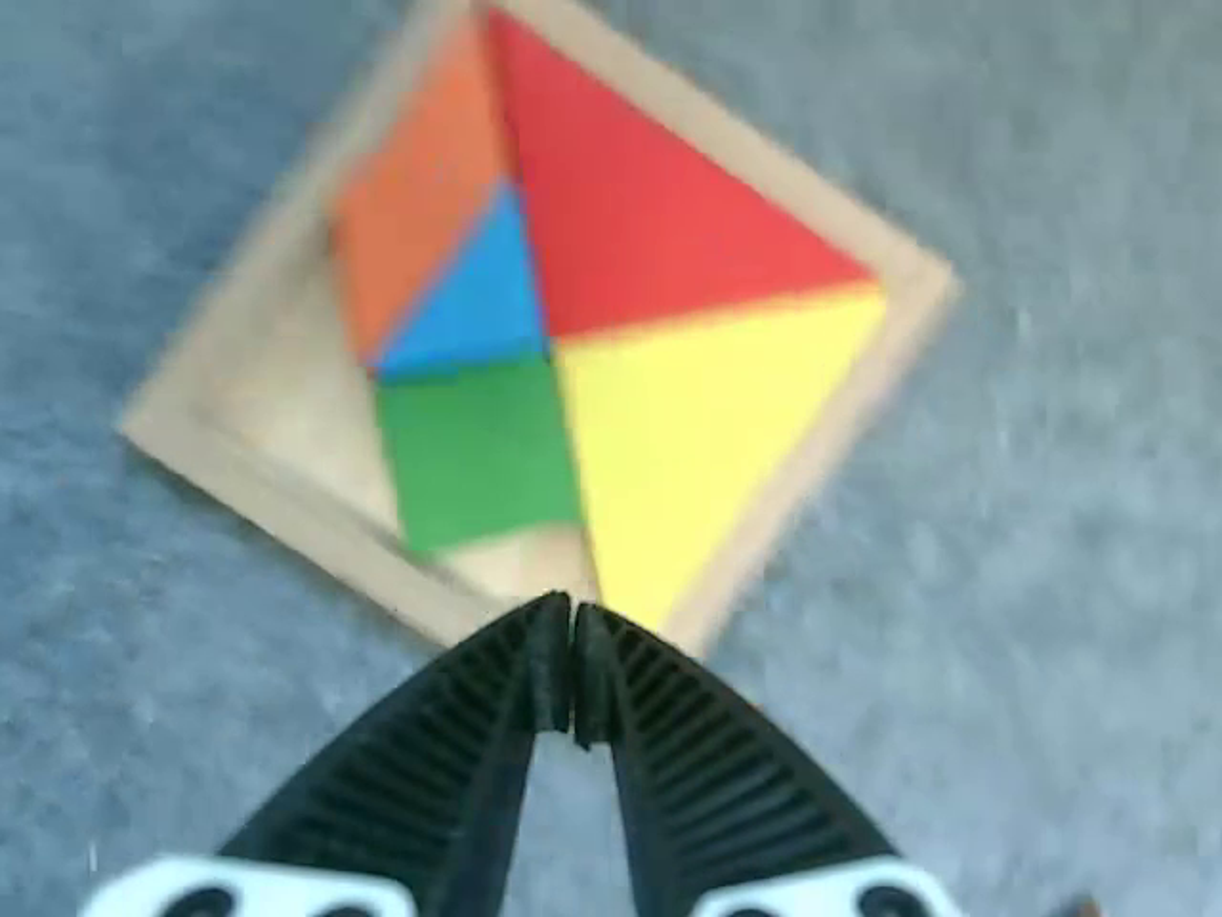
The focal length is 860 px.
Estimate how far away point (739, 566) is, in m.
0.175
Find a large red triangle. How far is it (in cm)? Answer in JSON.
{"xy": [631, 213], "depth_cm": 17.0}
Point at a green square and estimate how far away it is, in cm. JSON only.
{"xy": [480, 453], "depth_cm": 17.0}
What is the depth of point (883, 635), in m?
0.185
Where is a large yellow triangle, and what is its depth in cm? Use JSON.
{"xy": [697, 449], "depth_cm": 17.3}
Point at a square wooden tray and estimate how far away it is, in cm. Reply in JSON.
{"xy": [917, 287], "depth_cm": 17.5}
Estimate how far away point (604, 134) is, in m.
0.170
